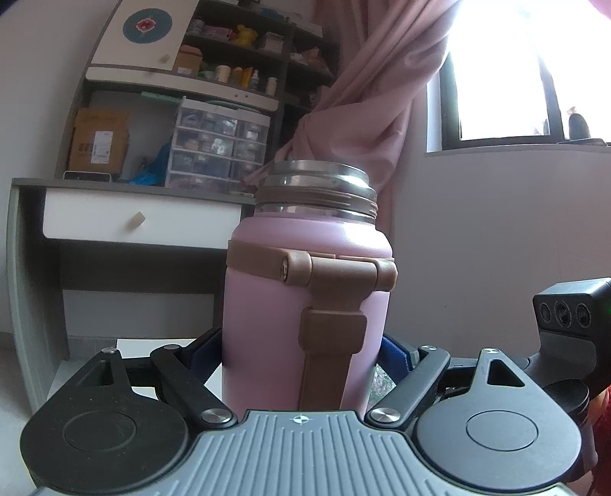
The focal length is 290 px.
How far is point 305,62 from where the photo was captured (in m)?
1.135

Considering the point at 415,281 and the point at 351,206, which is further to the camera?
the point at 415,281

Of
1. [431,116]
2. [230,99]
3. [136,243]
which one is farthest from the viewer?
[230,99]

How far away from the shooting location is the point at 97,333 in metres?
1.027

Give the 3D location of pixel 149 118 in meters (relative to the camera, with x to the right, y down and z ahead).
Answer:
(-0.670, -0.625, 0.988)

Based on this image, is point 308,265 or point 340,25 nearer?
point 308,265

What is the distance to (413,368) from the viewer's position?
0.301 feet

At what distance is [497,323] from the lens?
2.114 ft

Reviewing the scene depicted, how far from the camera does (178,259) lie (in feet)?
3.899

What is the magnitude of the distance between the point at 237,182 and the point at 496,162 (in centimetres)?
88.9

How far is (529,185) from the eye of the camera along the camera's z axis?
56.0 cm

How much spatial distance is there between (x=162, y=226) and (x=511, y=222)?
35.74 inches

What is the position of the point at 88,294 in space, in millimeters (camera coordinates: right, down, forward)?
(-942, 135, 983)

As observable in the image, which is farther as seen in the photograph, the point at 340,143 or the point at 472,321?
the point at 340,143

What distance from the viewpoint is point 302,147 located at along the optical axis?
1.011 metres

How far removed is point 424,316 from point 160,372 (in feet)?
2.925

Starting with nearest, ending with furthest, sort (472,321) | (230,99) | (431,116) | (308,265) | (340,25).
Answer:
(308,265) → (472,321) → (431,116) → (230,99) → (340,25)

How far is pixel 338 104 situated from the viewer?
0.955 metres

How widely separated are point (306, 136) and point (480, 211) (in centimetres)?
66.5

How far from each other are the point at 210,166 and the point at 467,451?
1083 millimetres

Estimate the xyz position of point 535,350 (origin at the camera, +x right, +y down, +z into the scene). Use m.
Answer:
(0.591, 0.222, 0.537)

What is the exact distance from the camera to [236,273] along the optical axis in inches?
4.01

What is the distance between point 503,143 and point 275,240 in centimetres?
93.0
